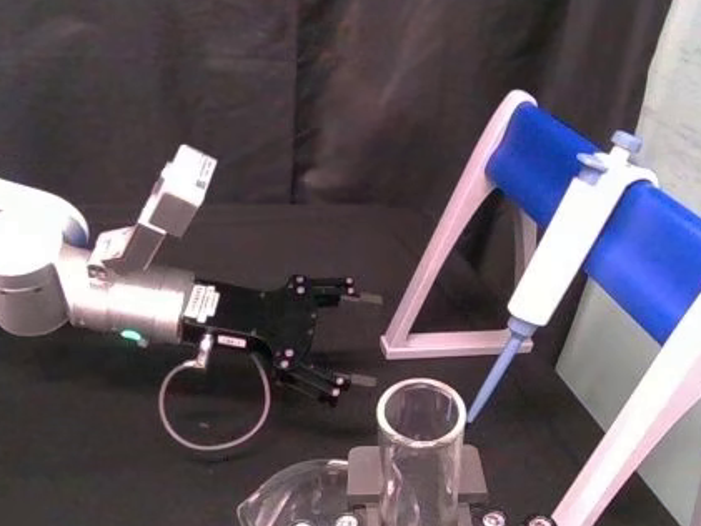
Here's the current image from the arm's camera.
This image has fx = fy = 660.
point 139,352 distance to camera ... 24.3 inches.
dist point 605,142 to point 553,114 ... 3.4 inches.
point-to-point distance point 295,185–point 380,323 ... 12.2 inches.
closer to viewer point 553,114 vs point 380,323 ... Point 380,323.
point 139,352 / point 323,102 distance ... 16.9 inches.
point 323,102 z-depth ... 34.7 inches.
